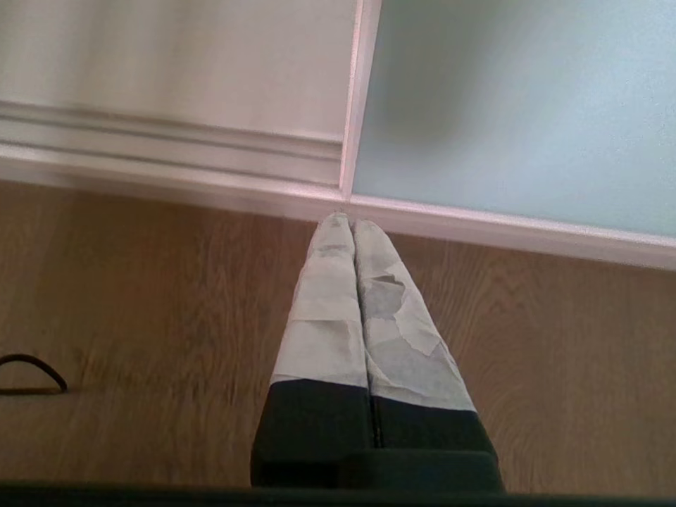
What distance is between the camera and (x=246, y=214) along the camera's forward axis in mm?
677

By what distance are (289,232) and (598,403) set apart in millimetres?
488

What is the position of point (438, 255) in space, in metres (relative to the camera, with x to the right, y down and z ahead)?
(0.146, 0.003, 0.675)

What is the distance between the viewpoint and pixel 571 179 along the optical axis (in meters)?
0.51

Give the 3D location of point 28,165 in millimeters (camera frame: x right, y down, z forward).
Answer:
(-450, -128, 630)

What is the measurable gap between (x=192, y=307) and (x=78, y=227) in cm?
21.8

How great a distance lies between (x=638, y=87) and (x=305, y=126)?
39.7 cm

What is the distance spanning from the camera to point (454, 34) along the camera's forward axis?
0.33 m

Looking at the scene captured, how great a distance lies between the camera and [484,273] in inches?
26.46

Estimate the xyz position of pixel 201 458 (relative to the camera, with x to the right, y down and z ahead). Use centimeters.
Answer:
(-17.9, 26.9, 58.0)

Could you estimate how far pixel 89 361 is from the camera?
0.60 metres

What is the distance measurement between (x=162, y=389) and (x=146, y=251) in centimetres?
19.9

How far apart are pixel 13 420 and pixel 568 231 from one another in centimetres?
78.8

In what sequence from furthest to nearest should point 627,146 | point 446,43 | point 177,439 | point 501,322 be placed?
point 501,322 > point 177,439 > point 627,146 > point 446,43

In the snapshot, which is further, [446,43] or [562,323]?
[562,323]

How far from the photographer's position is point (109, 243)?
65.2 cm

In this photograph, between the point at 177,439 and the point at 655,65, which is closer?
the point at 655,65

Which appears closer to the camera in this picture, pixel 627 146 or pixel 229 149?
pixel 627 146

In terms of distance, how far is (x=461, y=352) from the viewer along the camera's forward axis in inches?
25.18

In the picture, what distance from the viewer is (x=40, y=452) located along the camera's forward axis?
22.37 inches

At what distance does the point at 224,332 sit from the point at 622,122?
51.3 cm

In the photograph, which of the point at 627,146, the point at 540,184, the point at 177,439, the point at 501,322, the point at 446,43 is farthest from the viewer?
the point at 501,322

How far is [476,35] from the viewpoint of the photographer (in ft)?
1.08
